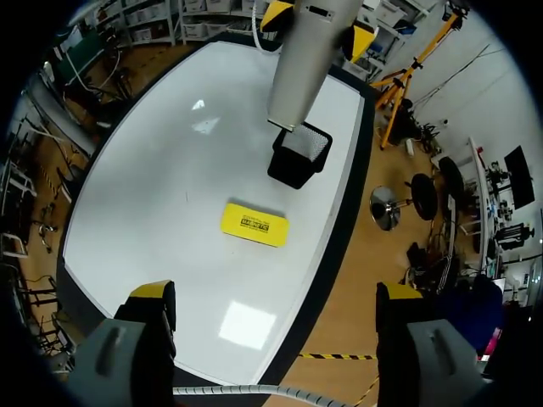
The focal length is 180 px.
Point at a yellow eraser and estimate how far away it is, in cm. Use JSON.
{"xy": [243, 222], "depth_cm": 28.3}
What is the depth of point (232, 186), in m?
0.320
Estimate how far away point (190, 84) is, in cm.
35.7
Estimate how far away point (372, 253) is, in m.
1.206
